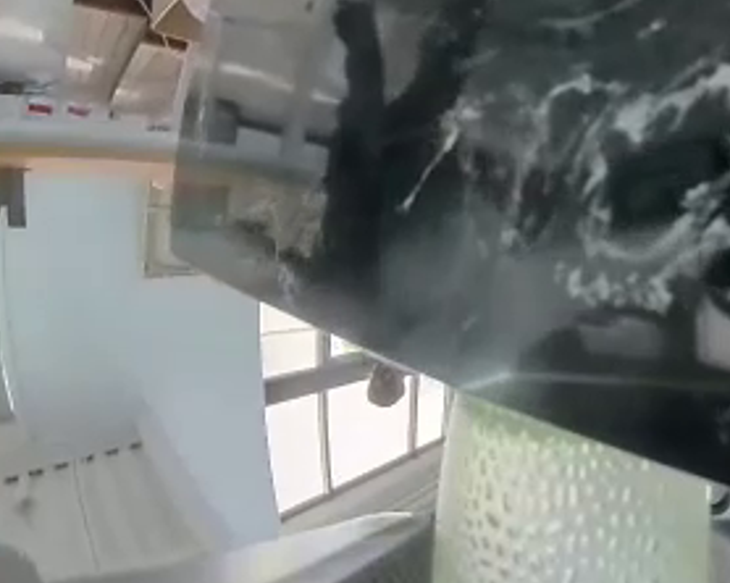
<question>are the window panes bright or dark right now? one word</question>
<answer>bright</answer>
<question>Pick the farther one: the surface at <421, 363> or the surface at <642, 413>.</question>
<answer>the surface at <421, 363></answer>
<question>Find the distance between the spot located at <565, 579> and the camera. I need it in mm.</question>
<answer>63 mm</answer>
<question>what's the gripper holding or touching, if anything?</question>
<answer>unclear, maybe the dark marbled slab</answer>
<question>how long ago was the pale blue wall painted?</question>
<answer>can't tell from the photo</answer>
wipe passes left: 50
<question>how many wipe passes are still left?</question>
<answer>50 passes</answer>
